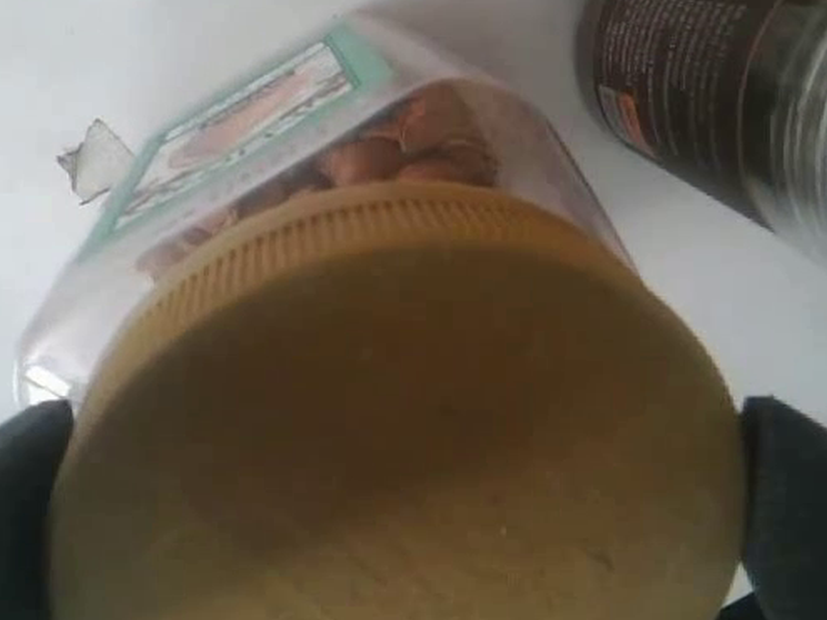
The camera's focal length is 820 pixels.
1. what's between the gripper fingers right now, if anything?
A clear jar with a tan lid
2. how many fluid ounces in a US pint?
A US pint is 16 US fluid ounces.
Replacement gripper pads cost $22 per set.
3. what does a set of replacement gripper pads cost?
$22 per set
4. whats the distance to the can near (767, 60) from the gripper fingers
Report lengths in inches. Roughly is fine.
Around 4 inches
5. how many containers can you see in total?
There are two containers.
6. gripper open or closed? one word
Open
